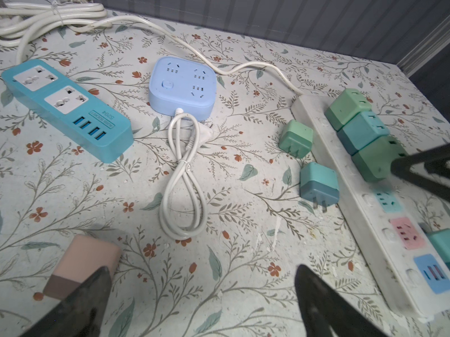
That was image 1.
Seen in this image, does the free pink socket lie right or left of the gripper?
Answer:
right
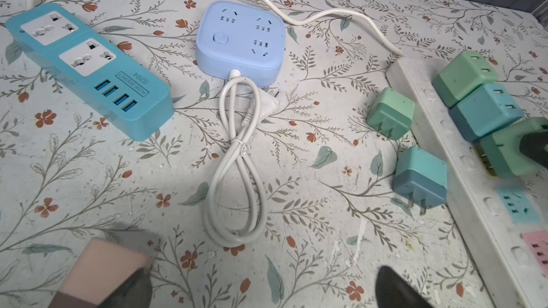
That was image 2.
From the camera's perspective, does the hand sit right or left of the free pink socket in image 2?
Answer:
left
